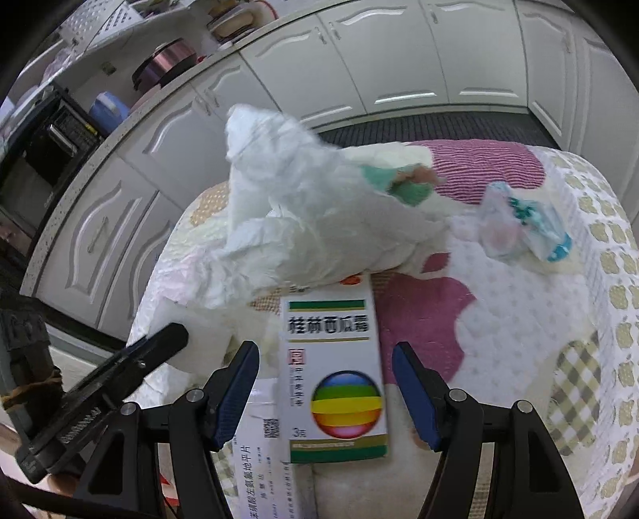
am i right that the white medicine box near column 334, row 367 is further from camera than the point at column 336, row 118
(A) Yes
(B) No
(B) No

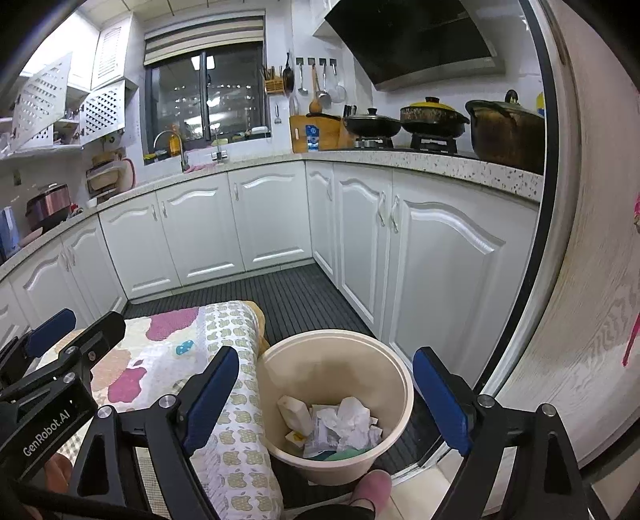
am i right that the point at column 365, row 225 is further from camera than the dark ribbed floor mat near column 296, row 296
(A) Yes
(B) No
(B) No

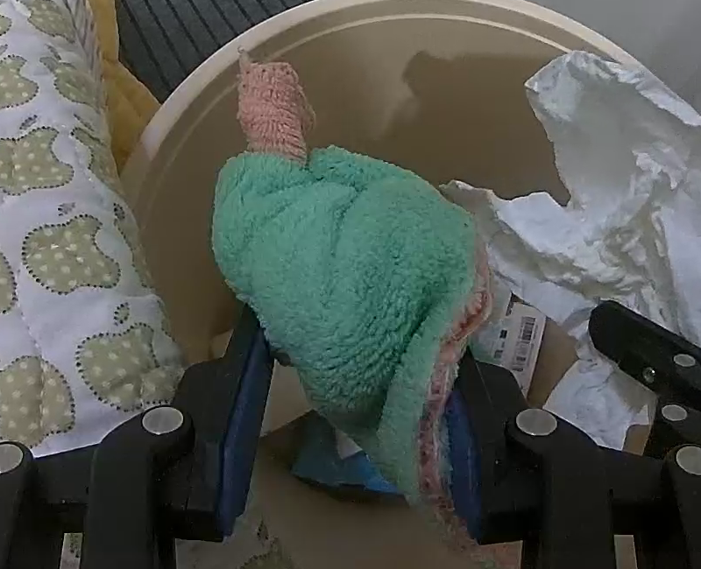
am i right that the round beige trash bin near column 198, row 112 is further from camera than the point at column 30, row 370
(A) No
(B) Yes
(B) Yes

